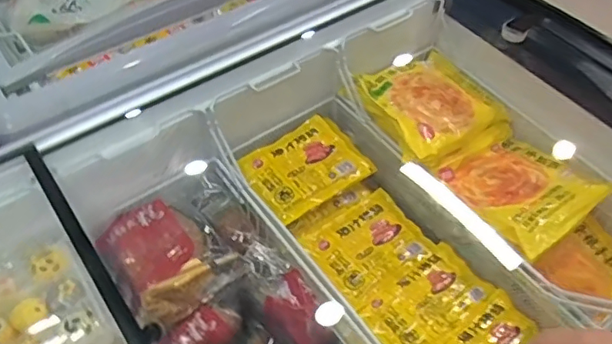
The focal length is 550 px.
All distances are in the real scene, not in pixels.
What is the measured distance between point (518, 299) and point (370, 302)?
0.855 feet

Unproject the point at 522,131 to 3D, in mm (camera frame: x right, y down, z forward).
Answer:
(429, -79, 1096)

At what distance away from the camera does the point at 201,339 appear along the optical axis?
0.866 m

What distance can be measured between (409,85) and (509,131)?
0.715ft

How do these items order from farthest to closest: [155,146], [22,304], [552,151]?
[552,151] → [155,146] → [22,304]

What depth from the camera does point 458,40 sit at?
113.2cm

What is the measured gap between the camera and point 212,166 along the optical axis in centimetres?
101.5

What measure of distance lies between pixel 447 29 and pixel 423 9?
0.069 meters

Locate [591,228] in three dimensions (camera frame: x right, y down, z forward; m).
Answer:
(0.540, 0.108, 1.045)

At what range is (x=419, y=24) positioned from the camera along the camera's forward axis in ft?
3.730

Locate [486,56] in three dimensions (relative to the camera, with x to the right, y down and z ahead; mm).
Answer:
(362, -232, 1109)

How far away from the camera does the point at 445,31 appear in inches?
44.59

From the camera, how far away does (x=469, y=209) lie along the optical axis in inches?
38.81

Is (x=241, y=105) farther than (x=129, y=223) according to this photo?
Yes

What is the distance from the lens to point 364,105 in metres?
1.055

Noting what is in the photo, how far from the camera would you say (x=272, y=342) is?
899 millimetres

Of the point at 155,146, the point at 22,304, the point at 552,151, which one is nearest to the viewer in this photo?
the point at 22,304

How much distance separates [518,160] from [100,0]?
3.024 feet

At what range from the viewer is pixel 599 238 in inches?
40.77

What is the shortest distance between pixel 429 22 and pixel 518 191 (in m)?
0.388

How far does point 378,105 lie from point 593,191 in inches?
15.97

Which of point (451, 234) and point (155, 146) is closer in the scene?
point (155, 146)

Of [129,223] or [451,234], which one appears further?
[451,234]
